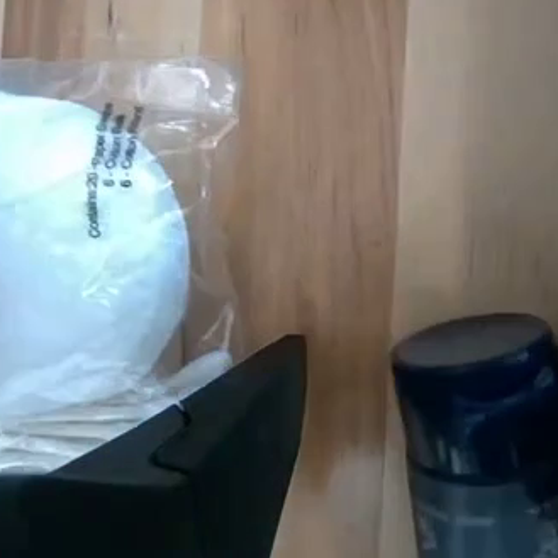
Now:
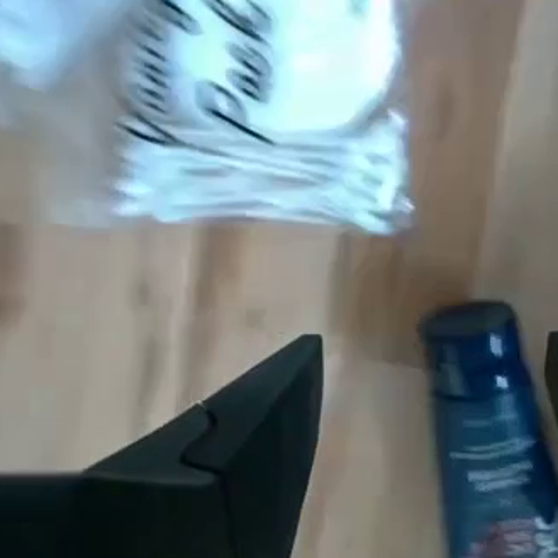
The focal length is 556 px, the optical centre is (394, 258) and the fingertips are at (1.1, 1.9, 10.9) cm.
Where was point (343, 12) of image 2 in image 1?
[75, 232]
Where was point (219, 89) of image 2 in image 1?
out of view
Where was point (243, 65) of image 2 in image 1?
out of view
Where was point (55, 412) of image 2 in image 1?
out of view
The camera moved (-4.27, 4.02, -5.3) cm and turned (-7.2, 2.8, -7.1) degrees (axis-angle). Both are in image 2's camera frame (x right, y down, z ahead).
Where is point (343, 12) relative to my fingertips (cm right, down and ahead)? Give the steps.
Same point in image 1: (75, 232)
Lens distortion: small
Without the rotation = (75, 232) rotated by (7.2, -2.8, 7.1) degrees = (42, 116)
Parallax in x = 42 - 343 = -301 px
Pixels from centre = 42 - 394 = -352 px
Depth = (focal length * move right - pixels from centre * move ahead) / parallax = (556 * (-4.27) - (-352) * (-5.3)) / (-301) = (-2374.12 - 1865.6) / (-301) = -4239.72 / (-301) = 14.1 cm
Right of the camera = (x - centre x) * depth / focal length = (343 - 394) * 14.1 / 556 = -1.3 cm
Down from the camera = (y - centre y) * depth / focal length = (12 - 258) * 14.1 / 556 = -6.2 cm
From the fingertips = (right, down, depth) - fingertips = (-1.3, -6.2, 14.1) - (1.1, 1.9, 10.9) = (-2.4, -8.1, 3.2) cm
Would the fingertips close on that exact spot? no
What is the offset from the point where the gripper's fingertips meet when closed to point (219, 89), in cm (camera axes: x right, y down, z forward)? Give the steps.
Same point in image 1: out of view, so can't triangulate
Estimated depth ≈ 14.3 cm
Right of the camera = (x - centre x) * depth / focal length = (219 - 394) * 14.3 / 556 = -4.5 cm
Down from the camera = (y - centre y) * depth / focal length = (89 - 258) * 14.3 / 556 = -4.3 cm
From the fingertips = (right, down, depth) - fingertips = (-4.5, -4.3, 14.3) - (1.1, 1.9, 10.9) = (-5.6, -6.2, 3.4) cm
Would the fingertips close on that exact spot? no
